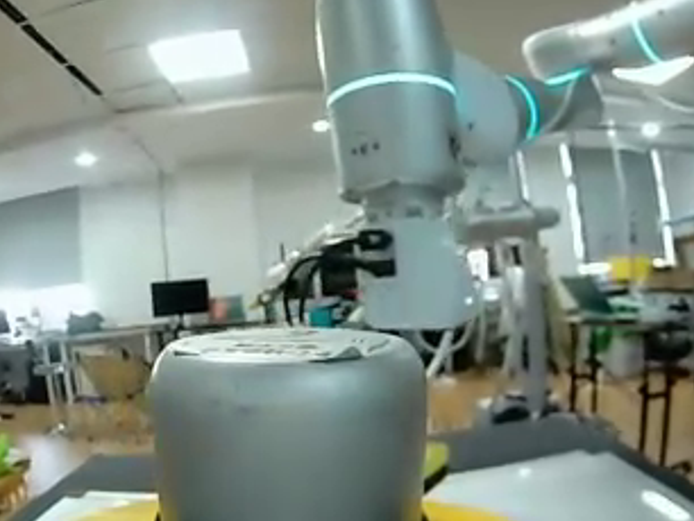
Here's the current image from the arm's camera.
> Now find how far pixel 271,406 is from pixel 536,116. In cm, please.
It comes to 62.2 cm.
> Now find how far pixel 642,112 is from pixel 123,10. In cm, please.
It comes to 473.8 cm.
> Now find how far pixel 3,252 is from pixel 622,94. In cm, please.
It comes to 655.2 cm.
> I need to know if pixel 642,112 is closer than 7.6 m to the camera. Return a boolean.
true
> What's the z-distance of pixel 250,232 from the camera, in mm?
The depth is 4849 mm.
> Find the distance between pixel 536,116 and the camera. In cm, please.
I'd estimate 58.7 cm.
